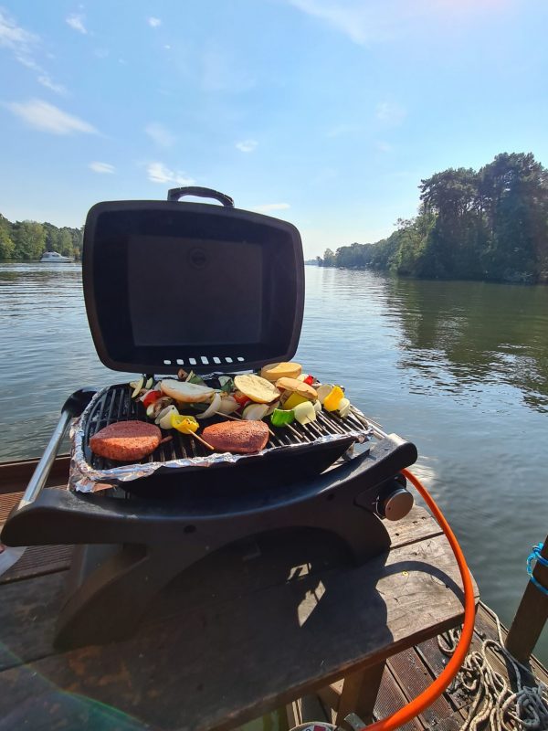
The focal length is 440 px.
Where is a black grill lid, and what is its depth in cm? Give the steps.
Position in the image: (192, 285)
Opposite edges: (82, 269), (303, 300)
Size in pixels = sqrt((303 - 82)^2 + (300 - 269)^2) = 223 px
True size: about 45.7 cm
Distance = focal length * true size / size in pixels = 440 * 45.7 / 223 = 90.2 cm
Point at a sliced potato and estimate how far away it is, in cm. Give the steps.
Position in the image: (186, 391)
Opposite edges: (160, 386), (211, 396)
Size in pixels = sqrt((211 - 160)^2 + (396 - 386)^2) = 52 px
True size: about 8.8 cm
Distance = focal length * true size / size in pixels = 440 * 8.8 / 52 = 74.5 cm
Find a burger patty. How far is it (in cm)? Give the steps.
Position in the image: (126, 440)
Opposite edges: (89, 446), (161, 436)
Size in pixels = sqrt((161 - 89)^2 + (446 - 436)^2) = 73 px
True size: about 9.9 cm
Distance = focal length * true size / size in pixels = 440 * 9.9 / 73 = 59.7 cm
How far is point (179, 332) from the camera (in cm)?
93.4
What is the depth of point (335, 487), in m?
0.584
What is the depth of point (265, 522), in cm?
54.8
